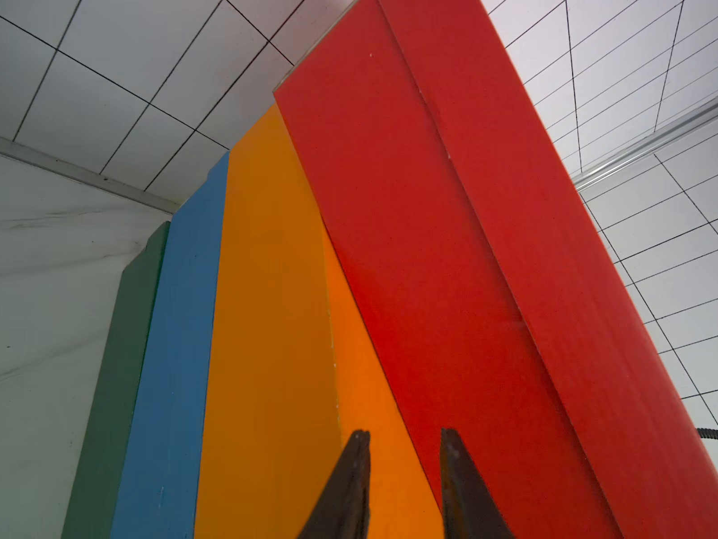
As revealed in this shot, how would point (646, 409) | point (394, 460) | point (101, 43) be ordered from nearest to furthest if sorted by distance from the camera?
point (646, 409) < point (394, 460) < point (101, 43)

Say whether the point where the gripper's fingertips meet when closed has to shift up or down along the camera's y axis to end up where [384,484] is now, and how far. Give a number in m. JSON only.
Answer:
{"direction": "down", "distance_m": 0.037}

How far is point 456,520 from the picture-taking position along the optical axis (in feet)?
0.242

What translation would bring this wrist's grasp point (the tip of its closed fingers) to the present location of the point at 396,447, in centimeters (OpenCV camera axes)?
(0.7, 2.9, 4.9)

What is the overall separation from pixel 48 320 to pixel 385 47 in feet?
1.405

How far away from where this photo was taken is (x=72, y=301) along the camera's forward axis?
0.383 metres

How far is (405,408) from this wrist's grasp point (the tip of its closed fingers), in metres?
0.061

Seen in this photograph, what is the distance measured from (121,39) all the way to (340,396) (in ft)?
1.400

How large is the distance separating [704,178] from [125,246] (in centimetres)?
106.2

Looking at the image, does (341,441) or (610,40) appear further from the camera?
(610,40)

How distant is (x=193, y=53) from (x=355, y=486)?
447 mm

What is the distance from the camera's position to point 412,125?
15.0 centimetres

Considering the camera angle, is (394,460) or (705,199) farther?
(705,199)

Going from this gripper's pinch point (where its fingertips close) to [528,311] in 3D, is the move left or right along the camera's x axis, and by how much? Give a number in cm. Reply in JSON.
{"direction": "right", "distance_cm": 5.9}

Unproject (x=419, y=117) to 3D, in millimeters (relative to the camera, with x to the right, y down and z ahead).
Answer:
(31, -71, 148)

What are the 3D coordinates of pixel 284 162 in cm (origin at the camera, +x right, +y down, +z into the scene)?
(-5.5, -7.6, 23.7)

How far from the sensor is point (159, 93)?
402 millimetres

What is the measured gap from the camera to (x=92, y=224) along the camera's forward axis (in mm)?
431

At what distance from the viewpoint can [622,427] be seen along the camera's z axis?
9.8cm

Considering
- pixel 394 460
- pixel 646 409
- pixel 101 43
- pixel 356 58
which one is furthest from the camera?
pixel 101 43

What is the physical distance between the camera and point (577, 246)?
107 mm

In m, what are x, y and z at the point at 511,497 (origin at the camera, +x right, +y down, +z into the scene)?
(0.065, 0.090, 0.121)

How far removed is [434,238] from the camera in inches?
5.63

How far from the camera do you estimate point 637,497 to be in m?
0.095

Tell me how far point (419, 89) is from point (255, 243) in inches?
5.90

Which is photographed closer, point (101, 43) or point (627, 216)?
point (101, 43)

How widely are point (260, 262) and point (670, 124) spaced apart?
917 mm
